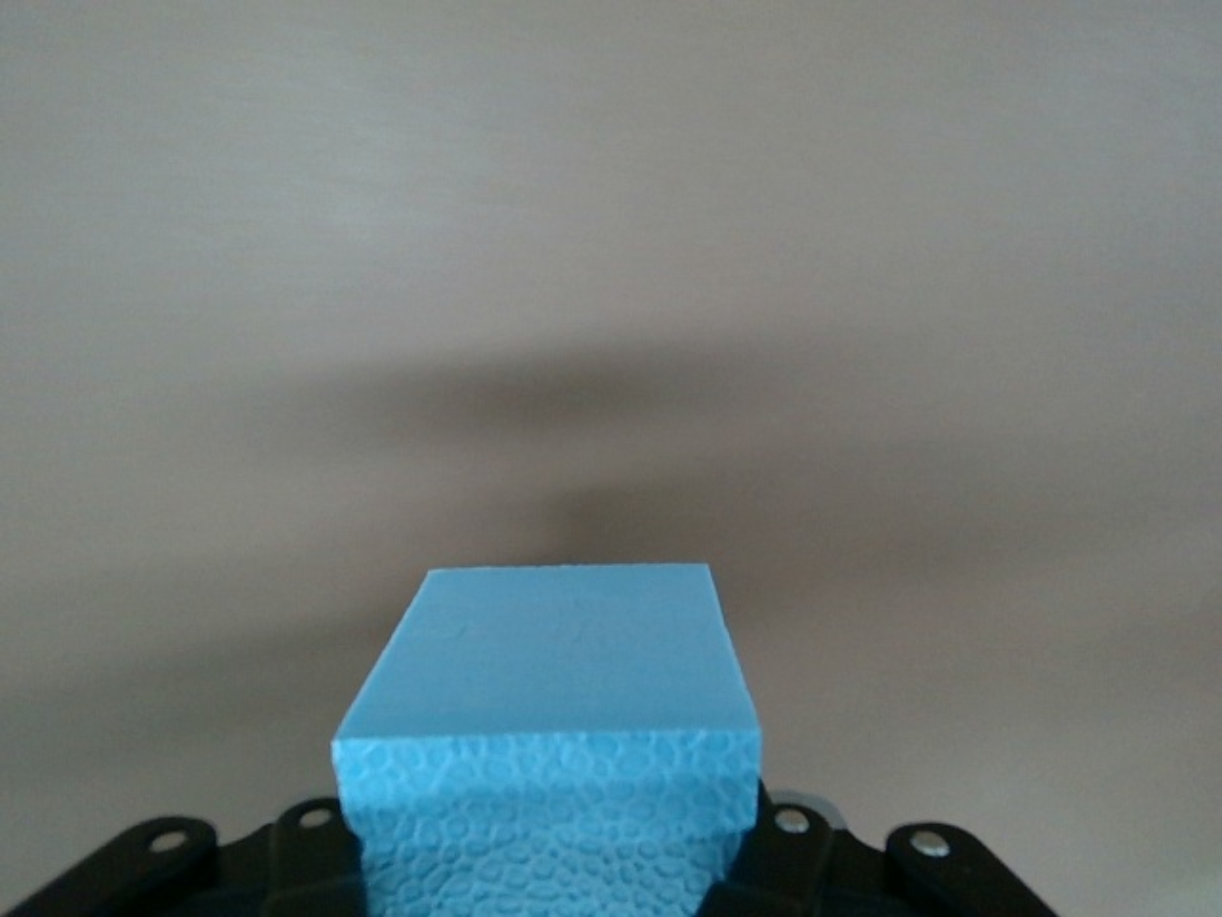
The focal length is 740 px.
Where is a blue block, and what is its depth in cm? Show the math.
Location: (545, 749)
Opposite edges: (335, 740), (758, 740)
Apparent span = 758 - 335 = 423 px
Physical span ~ 5.8 cm
Distance from the camera = focal length * physical span / apparent span = 740 * 5.8 / 423 = 10.1 cm
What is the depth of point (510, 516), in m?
0.28
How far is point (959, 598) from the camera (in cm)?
33.5
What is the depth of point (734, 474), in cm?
29.9
